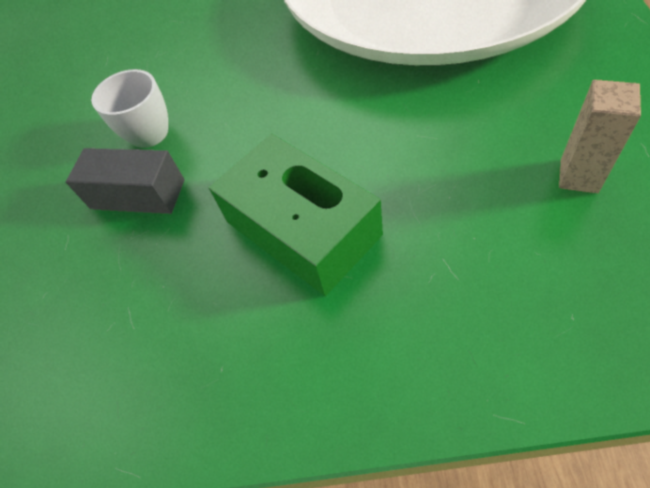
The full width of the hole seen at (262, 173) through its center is 0.3 inches.
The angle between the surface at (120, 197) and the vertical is 0°.
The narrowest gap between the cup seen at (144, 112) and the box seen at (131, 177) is 0.9 inches.
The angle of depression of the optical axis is 57°.
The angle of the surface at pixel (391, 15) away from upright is 90°.
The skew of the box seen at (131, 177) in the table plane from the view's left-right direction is 9°.
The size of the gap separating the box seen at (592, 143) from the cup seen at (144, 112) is 11.0 inches.
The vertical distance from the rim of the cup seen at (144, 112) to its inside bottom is 1.5 inches.
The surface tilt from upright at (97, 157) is 90°.
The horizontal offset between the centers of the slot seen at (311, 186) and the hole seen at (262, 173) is 1.3 inches.
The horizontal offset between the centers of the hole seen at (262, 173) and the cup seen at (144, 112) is 5.3 inches.
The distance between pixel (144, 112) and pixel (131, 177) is 2.2 inches.
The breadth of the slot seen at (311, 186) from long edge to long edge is 0.7 inches.
